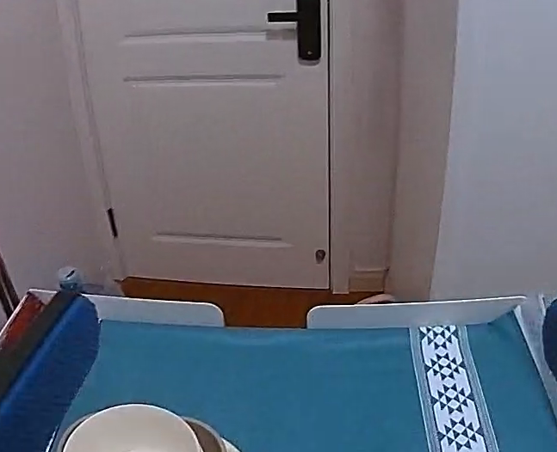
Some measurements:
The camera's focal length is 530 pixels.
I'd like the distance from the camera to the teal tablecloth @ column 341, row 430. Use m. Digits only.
0.53
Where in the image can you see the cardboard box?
no cardboard box in this image
